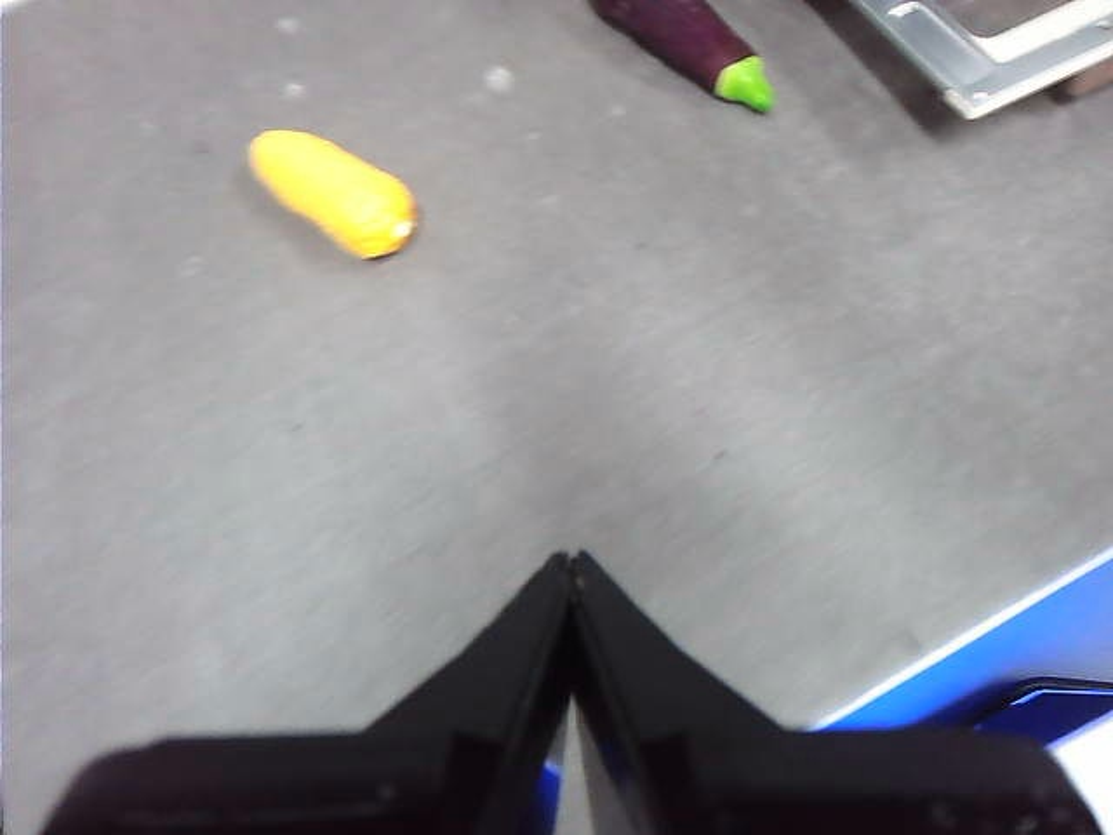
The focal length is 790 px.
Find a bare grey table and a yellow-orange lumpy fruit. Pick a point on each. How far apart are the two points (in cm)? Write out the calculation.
Bare grey table: pixel (522, 383), depth ~ 42.4 cm
Yellow-orange lumpy fruit: pixel (333, 193), depth ~ 45.5 cm
Offset in the image plane ~ 15.6 cm
Depth offset = 45.5 - 42.4 = 3.1 cm
Distance = sqrt(offset in the image plane**2 + depth offset**2) = sqrt(15.6**2 + 3.1**2) = 15.9 cm
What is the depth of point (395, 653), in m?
0.38
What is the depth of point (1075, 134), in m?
0.42
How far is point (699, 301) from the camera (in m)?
0.42
